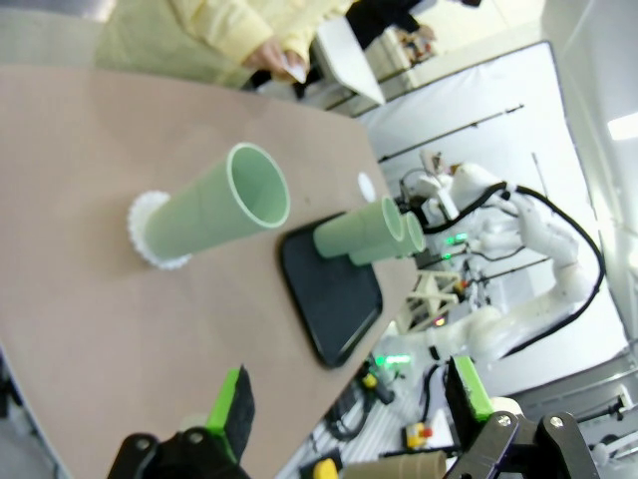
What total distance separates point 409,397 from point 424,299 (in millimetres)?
1013

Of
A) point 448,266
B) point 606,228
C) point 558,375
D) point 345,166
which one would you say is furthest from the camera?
point 606,228

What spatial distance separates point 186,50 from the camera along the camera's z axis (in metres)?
0.64

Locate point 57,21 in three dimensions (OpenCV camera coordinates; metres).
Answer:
(-1.150, -0.982, 1.063)

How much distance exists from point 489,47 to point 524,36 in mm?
475

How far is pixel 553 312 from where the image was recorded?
0.90m

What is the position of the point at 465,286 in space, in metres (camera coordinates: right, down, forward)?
(1.122, 0.319, 2.632)

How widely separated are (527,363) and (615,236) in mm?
1837

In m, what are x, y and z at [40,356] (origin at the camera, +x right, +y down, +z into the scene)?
(-0.252, 0.101, 0.248)

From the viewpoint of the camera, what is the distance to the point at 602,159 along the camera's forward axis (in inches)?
116.53

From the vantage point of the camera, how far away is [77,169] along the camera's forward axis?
1.094 feet

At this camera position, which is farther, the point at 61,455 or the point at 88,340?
the point at 88,340

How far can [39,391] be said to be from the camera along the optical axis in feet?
0.77

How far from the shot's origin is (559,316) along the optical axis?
89.6 centimetres

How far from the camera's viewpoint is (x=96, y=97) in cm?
37.1

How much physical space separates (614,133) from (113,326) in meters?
3.99

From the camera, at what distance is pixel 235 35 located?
1.913 ft

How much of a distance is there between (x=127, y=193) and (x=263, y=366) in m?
0.30

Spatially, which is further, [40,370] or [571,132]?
[571,132]

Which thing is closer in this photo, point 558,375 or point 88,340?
point 88,340

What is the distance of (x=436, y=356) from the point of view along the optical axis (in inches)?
42.85

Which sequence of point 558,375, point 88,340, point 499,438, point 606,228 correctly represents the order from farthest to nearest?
point 606,228 → point 558,375 → point 88,340 → point 499,438

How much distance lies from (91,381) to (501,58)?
3.41m
